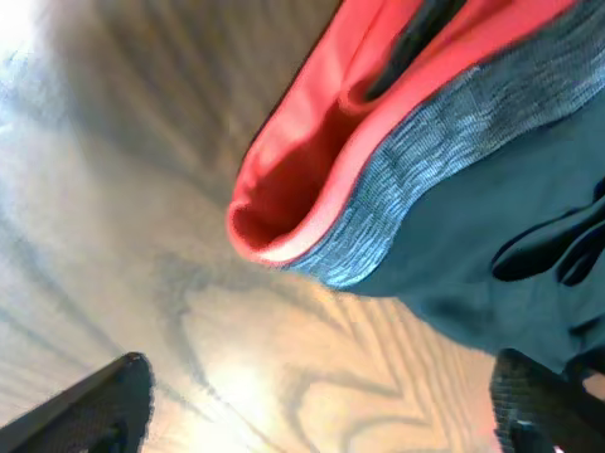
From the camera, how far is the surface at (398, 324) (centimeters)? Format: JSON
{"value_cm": 23.6}
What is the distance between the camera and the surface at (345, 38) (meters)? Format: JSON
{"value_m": 0.123}
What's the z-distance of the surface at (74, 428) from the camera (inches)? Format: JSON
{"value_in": 2.8}
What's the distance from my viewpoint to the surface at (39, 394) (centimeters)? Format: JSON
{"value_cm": 16.4}
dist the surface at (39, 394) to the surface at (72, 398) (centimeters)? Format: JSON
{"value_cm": 12.0}
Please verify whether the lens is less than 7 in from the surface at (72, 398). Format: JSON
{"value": true}
